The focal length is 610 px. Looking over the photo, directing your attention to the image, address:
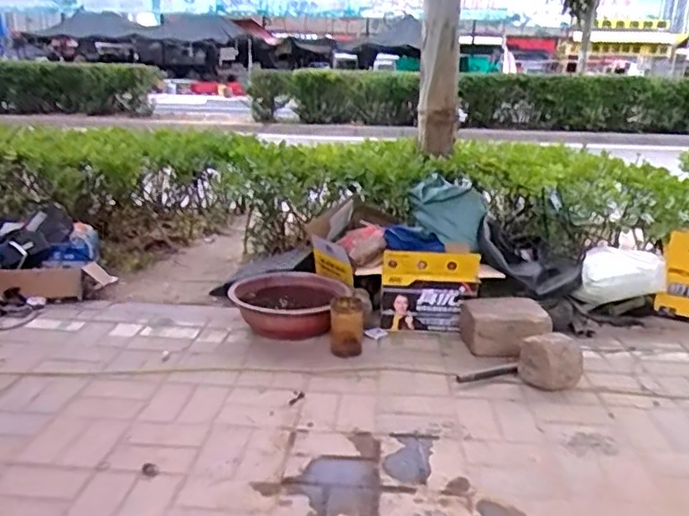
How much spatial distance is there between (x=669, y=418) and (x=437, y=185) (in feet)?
3.424

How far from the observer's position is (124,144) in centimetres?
229.5

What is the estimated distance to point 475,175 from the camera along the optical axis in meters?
2.525

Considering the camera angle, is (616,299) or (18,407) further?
(616,299)

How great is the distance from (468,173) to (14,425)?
1.875 metres

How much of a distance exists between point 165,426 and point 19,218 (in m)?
1.051

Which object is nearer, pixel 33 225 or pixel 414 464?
pixel 414 464

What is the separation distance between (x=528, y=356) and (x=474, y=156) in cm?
126.3

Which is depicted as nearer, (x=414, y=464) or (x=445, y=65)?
(x=414, y=464)

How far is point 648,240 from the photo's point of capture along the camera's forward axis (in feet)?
8.091

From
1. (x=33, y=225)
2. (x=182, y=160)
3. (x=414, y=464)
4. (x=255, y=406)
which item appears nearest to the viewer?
(x=414, y=464)

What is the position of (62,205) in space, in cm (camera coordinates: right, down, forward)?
(-94.5, -17.6, 204.0)

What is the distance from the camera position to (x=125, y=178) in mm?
2186

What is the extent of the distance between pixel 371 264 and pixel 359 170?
46.5 cm

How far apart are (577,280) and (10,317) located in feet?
5.767

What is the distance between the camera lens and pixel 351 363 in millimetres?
1707

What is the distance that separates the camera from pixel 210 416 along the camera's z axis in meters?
1.420

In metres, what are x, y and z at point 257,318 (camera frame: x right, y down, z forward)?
(-0.262, 0.184, 1.838)

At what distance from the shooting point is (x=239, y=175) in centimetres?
239.5

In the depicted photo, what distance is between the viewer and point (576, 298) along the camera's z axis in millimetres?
2067

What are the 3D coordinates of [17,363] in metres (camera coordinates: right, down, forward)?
(-0.835, 0.268, 1.554)

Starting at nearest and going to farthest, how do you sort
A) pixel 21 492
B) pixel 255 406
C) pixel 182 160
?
pixel 21 492, pixel 255 406, pixel 182 160

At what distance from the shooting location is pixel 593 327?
205.9 centimetres
